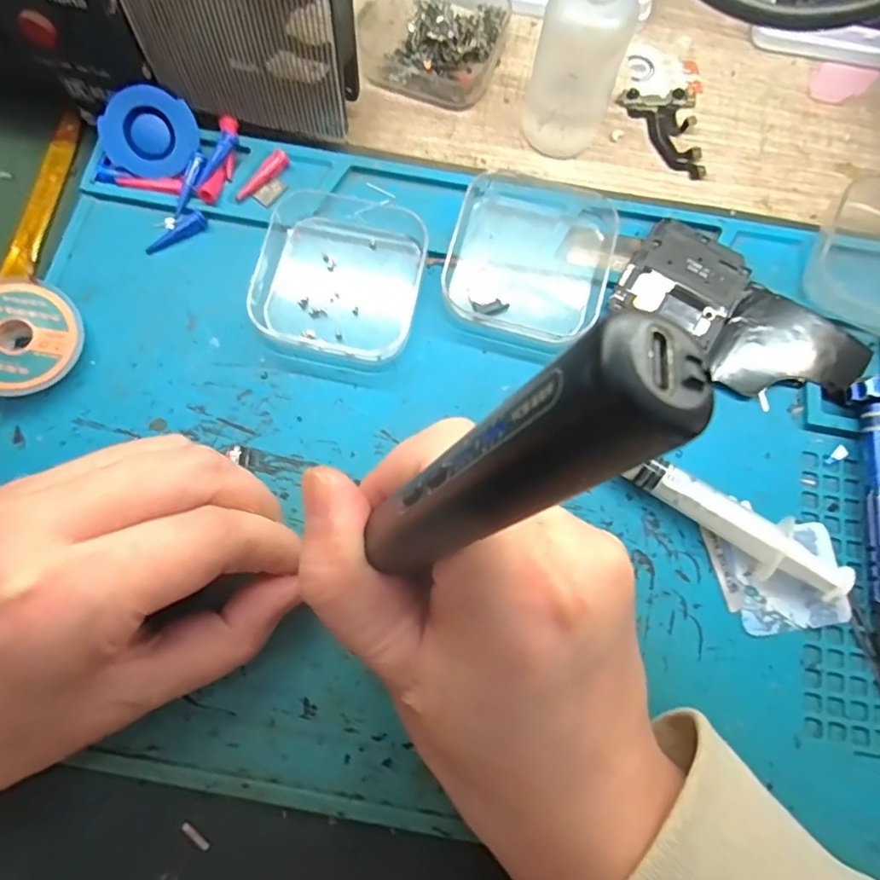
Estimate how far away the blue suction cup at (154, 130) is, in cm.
23.7
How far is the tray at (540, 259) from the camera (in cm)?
23.5
